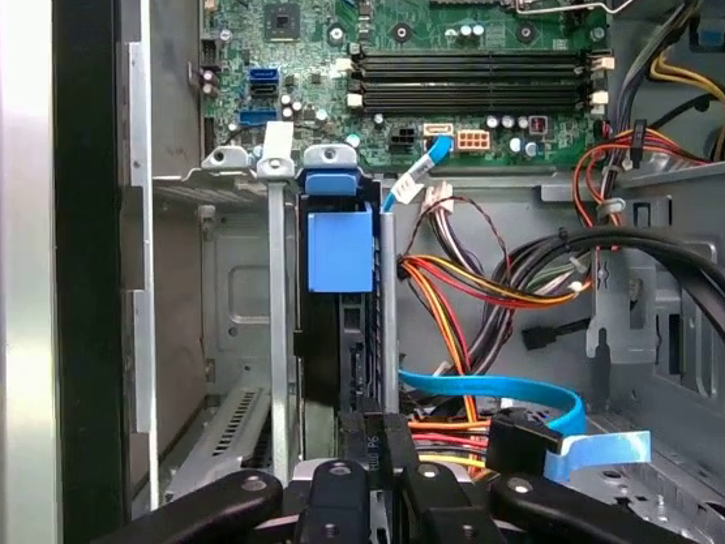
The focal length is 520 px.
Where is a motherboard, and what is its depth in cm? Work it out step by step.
Location: (373, 34)
Endpoints: (202, 44), (605, 44)
Span in the image = 605 - 202 = 403 px
Physical span ≈ 24.3 cm
Distance = focal length · physical span / span in the image = 520 · 24.3 / 403 = 31.4 cm
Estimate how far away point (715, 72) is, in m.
0.32
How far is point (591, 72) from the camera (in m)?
0.30
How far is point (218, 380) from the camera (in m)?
0.32
